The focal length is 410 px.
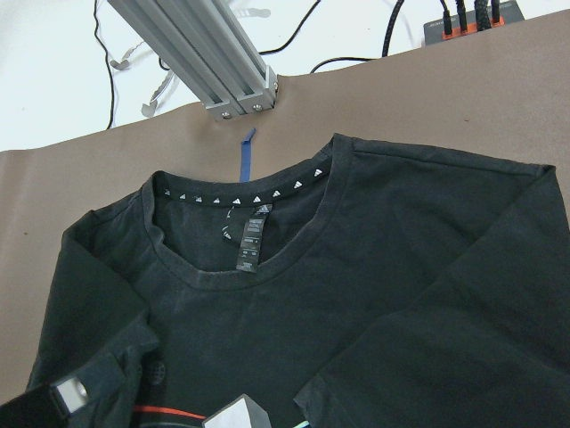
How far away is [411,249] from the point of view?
286 mm

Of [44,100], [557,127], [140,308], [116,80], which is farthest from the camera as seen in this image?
[44,100]

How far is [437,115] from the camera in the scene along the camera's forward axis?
31.8 cm

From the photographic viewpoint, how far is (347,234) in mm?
307

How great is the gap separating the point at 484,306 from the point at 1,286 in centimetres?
47.0

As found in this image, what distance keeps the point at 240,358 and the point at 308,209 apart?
0.405 ft

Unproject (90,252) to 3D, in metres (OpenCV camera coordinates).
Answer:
(-0.189, 0.039, 0.398)

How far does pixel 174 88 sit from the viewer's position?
620 mm

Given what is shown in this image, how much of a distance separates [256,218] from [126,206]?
15.3 centimetres

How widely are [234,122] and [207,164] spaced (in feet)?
0.156

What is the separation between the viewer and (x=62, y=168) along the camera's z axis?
479mm

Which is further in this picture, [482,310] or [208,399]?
[208,399]

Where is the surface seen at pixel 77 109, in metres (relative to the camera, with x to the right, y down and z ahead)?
(-0.355, -0.176, 0.701)

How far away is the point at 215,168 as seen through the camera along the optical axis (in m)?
0.386

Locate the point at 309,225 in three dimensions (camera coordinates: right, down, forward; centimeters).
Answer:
(1.8, 1.0, 32.0)

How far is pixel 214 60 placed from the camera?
0.328m

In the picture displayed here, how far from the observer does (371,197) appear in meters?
0.310

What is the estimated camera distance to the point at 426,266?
27.7cm

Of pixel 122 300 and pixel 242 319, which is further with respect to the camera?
pixel 122 300

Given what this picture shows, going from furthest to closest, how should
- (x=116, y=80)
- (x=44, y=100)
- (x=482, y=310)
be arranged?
(x=44, y=100) > (x=116, y=80) > (x=482, y=310)

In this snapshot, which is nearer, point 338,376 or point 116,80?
point 338,376

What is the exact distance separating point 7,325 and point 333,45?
48.9cm

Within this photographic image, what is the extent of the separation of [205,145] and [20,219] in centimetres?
25.1
